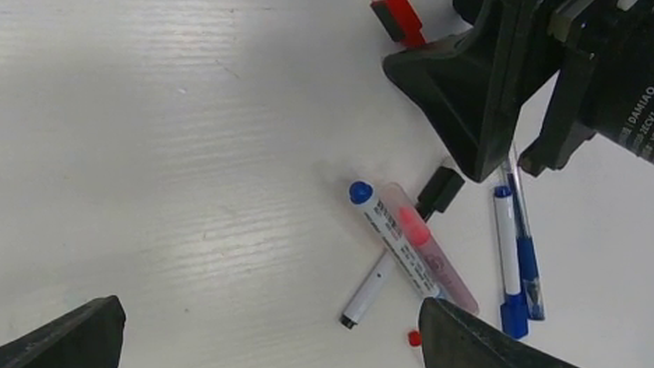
what's the forward distance to the blue cap near (513, 311) from the fingertips along the tool axis
Tell me briefly. 4.3 inches more.
Do we move right or left to line up with the blue cap near (513, 311)? Tell me briefly. Should be right.
